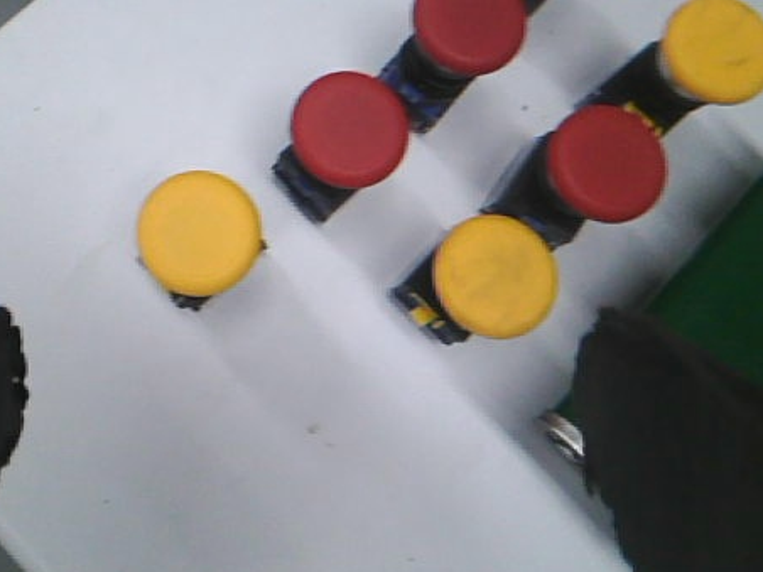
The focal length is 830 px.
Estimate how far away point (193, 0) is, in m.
0.343
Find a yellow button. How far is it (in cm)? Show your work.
Pixel: (493, 272)
Edge pixels: (451, 232), (540, 321)
Span in the image = √((540 - 451)² + (321 - 232)²) = 126 px
Actual span ≈ 3.8 cm
Distance = focal length · actual span / span in the image = 830 · 3.8 / 126 = 25.0 cm
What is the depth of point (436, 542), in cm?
30.8
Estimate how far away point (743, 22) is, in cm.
27.8
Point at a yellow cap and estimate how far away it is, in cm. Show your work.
Pixel: (200, 230)
Edge pixels: (199, 171), (199, 296)
Span in the image = 296 - 171 = 125 px
Actual span ≈ 3.8 cm
Distance = focal length · actual span / span in the image = 830 · 3.8 / 125 = 25.2 cm
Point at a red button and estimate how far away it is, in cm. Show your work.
Pixel: (350, 122)
Edge pixels: (349, 71), (349, 188)
Span in the image = 188 - 71 = 117 px
Actual span ≈ 3.7 cm
Distance = focal length · actual span / span in the image = 830 · 3.7 / 117 = 26.2 cm
